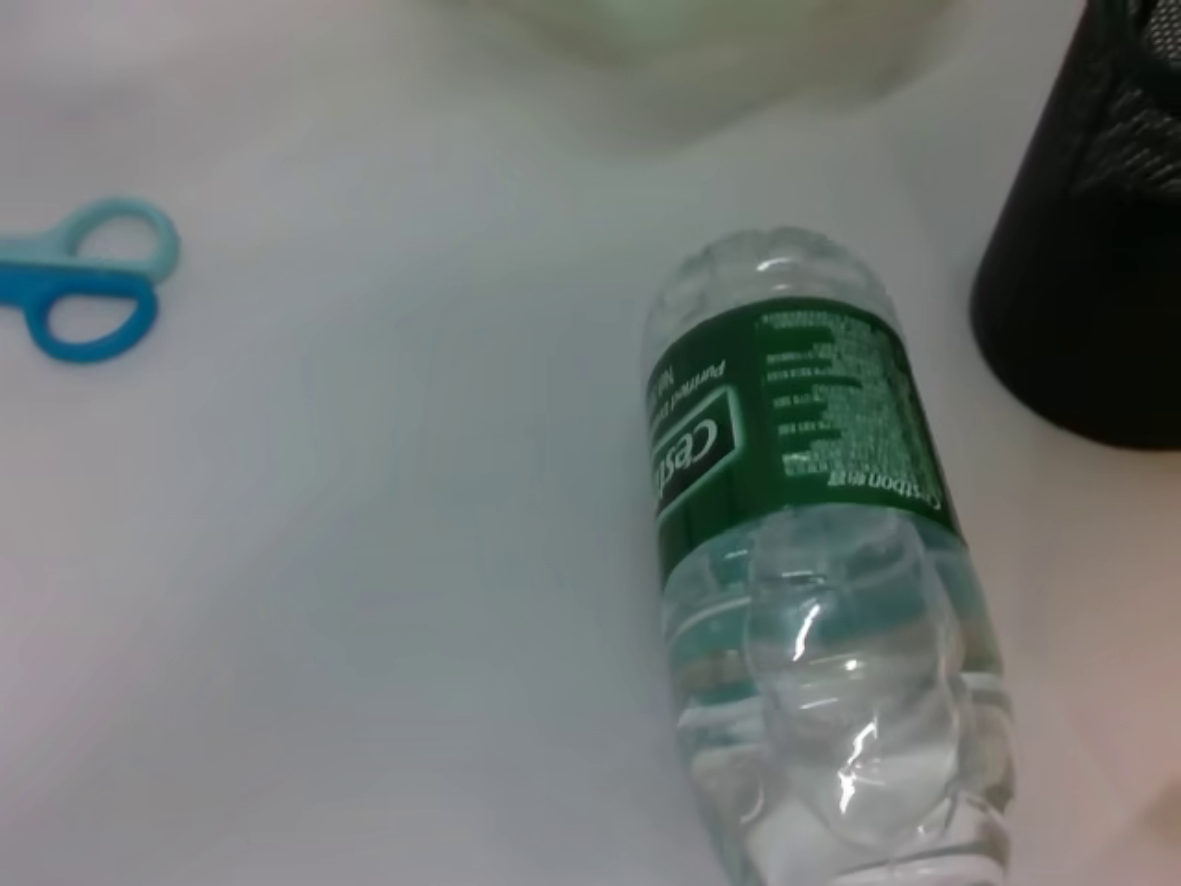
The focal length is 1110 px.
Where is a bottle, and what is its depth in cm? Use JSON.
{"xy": [842, 702], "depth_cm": 19.5}
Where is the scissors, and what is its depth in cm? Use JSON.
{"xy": [43, 268], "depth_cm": 31.1}
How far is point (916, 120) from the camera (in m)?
0.34
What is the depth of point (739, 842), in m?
0.20
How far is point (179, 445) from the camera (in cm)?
28.6
